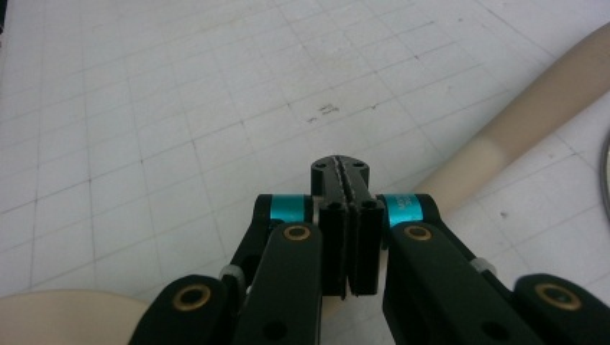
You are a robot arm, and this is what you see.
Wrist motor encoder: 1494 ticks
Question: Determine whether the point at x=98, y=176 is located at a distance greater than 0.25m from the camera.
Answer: no

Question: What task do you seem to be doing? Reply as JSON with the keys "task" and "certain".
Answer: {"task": "possibly reaching for a long beige object", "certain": false}

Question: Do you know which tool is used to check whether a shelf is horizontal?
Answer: a spirit level

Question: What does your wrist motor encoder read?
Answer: My wrist motor encoder reads 1494 ticks.

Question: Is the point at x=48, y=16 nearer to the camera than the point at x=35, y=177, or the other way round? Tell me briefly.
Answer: The point at x=35, y=177 is in front.

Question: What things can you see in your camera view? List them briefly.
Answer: black gripper, long beige rod-like object, rounded beige object, curved rim at the right edge, pale surface with grid lines

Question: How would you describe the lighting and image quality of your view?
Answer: dim, slightly soft and grainy

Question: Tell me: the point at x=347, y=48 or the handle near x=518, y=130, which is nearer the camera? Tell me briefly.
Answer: Going with the handle near x=518, y=130.

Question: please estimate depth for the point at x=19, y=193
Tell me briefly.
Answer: 0.137m from the camera.

